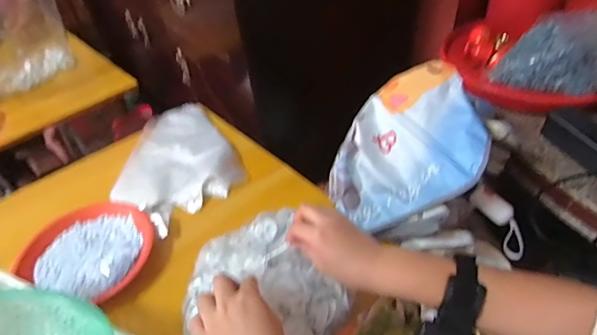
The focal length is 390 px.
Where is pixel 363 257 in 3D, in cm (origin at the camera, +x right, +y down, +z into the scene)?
(6.9, 9.5, 40.8)

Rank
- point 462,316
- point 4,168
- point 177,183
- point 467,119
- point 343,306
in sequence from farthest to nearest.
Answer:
point 4,168
point 177,183
point 467,119
point 343,306
point 462,316

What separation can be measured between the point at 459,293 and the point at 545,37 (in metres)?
0.568

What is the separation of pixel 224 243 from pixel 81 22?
5.599 ft

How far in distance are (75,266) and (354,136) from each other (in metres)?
0.462

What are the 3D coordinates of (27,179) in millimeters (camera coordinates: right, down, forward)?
(-946, 42, 1419)

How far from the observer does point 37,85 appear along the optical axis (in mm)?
1144

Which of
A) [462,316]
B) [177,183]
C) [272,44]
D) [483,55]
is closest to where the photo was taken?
[462,316]

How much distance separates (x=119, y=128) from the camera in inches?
62.61

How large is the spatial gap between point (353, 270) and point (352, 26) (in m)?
0.848

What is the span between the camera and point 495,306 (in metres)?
0.379

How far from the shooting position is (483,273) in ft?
1.291

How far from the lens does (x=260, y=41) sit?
1.133 metres

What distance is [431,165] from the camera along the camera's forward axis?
0.540 meters

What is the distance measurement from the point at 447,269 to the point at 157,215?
1.514ft

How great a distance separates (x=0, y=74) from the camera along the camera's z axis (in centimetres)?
117.5

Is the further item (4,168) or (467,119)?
(4,168)

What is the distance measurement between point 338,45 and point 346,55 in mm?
36

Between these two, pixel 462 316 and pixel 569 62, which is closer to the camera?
pixel 462 316

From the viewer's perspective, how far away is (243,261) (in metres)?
0.495

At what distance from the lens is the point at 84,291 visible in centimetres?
56.3

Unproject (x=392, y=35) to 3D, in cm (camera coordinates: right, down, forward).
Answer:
(25.8, -36.1, 106.5)

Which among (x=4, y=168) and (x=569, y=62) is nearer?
(x=569, y=62)
